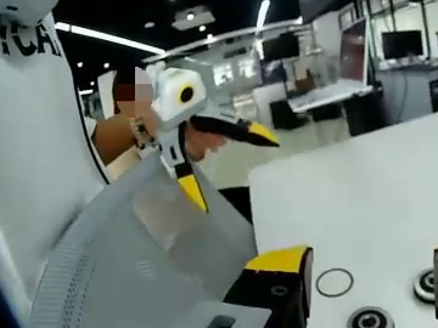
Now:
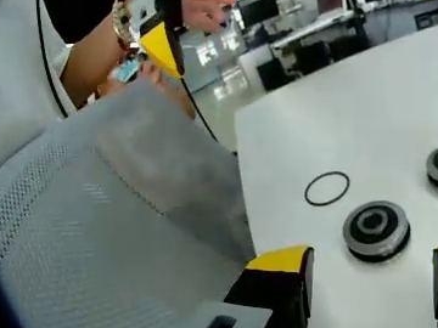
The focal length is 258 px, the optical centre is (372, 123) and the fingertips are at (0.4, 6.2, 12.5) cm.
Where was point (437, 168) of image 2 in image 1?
[421, 288]
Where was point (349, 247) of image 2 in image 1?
out of view
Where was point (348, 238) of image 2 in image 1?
out of view
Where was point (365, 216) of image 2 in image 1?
[364, 318]
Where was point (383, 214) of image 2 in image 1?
[377, 319]
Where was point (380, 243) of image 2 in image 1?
out of view
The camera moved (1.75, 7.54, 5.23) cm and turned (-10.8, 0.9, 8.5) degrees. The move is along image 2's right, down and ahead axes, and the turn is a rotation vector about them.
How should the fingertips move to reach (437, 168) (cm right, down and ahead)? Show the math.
In image 1: (421, 288)
Lens distortion: too large to triangulate
Estimated depth ~ 18.2 cm
Right of the camera = (x - centre x) * depth / focal length = (437 - 372) * 18.2 / 258 = 4.6 cm
Down from the camera = (y - centre y) * depth / focal length = (168 - 123) * 18.2 / 258 = 3.2 cm
Offset = (right, down, depth) - fingertips = (4.6, 3.2, 18.2) - (0.4, 6.2, 12.5) = (4.2, -3.0, 5.7) cm
Between the fingers? no
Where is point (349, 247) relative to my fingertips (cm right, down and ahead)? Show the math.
In image 1: out of view, so can't triangulate
Estimated depth ~ 14.4 cm
Right of the camera ~ -1.4 cm
Down from the camera ~ 7.5 cm
Offset = (right, down, depth) - fingertips = (-1.4, 7.5, 14.4) - (0.4, 6.2, 12.5) = (-1.8, 1.3, 1.9) cm
Between the fingers? no
